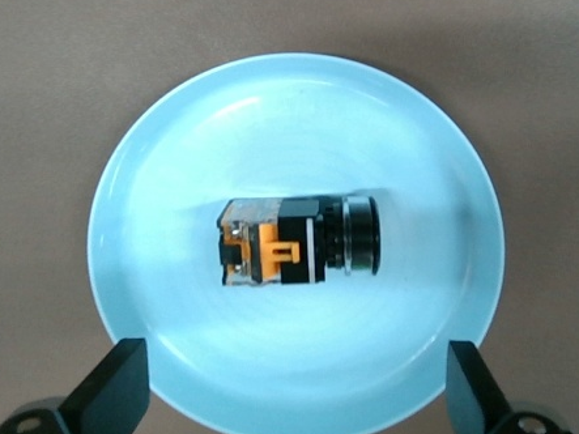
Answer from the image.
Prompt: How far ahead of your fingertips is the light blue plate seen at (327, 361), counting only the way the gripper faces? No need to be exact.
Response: 0.09 metres or so.

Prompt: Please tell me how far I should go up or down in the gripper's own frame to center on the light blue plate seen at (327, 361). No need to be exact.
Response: The gripper should go 0.04 metres down.

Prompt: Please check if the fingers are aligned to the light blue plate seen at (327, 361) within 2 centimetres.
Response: Nope

